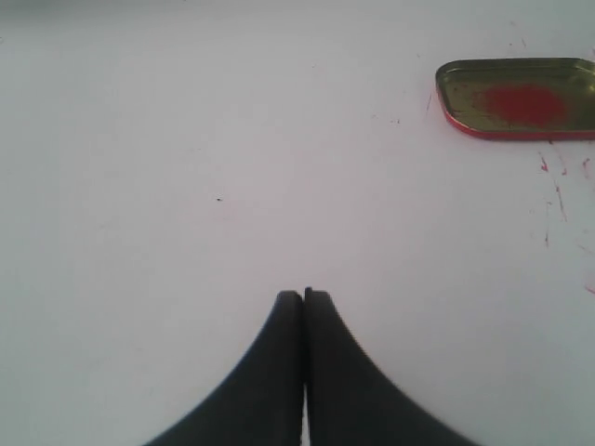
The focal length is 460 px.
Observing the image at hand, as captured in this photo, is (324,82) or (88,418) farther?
(324,82)

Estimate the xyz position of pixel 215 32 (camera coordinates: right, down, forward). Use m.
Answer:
(-0.073, -0.153, 0.414)

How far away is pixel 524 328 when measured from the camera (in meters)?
0.224

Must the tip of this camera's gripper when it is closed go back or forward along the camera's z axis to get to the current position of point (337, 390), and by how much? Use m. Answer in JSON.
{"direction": "back", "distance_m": 0.047}

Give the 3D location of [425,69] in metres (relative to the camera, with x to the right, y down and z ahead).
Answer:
(0.104, -0.107, 0.370)

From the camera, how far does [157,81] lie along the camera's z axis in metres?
0.363

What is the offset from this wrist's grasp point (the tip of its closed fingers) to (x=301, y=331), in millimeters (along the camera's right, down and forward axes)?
(0, -5, -26)

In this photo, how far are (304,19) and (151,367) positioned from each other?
0.335 m

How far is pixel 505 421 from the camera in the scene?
19.6 centimetres

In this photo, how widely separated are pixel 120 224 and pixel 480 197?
0.215 m

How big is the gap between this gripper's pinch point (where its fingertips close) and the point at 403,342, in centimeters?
11.6

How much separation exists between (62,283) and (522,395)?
22.8 cm

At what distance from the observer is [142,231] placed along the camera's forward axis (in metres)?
0.263

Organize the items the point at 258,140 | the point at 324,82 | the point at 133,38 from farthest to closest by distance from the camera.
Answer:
the point at 133,38 → the point at 324,82 → the point at 258,140

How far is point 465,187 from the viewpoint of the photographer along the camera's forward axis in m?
0.286

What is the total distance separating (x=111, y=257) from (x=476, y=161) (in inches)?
9.14

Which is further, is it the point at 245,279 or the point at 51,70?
the point at 51,70

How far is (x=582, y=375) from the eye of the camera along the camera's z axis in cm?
20.9

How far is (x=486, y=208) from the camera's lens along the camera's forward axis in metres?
0.275

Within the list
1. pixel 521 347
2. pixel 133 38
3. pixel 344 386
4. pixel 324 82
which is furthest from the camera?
pixel 133 38

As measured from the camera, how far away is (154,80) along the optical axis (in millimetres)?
364

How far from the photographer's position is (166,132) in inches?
12.65

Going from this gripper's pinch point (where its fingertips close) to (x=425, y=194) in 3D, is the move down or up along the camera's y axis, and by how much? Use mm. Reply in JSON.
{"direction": "up", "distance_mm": 36}

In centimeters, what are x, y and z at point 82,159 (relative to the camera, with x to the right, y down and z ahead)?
(-14.1, -2.8, 30.4)

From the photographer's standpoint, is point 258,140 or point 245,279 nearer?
point 245,279

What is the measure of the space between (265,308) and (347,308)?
41mm

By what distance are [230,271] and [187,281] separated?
0.023 m
